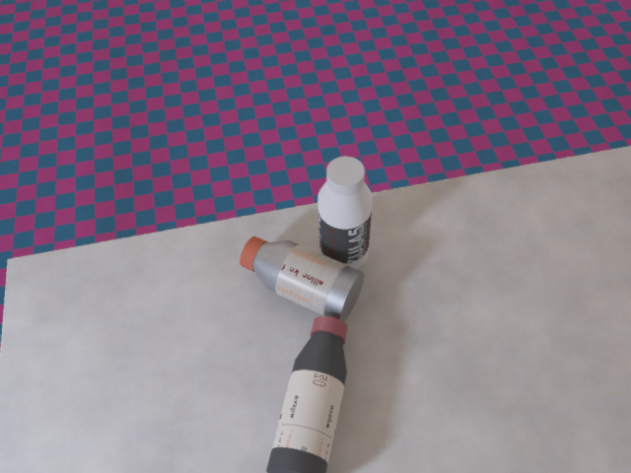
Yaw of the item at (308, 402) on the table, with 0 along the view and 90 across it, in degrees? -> 15 degrees
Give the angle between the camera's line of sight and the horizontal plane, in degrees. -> 56 degrees
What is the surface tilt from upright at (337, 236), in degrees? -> 0 degrees
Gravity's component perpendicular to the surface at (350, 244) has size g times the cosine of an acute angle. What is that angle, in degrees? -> 90 degrees
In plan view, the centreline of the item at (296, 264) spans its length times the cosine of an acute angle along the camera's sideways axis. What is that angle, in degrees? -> 28 degrees
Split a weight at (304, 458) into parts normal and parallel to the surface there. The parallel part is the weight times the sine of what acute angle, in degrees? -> 15 degrees
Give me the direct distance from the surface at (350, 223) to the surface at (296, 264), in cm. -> 6 cm
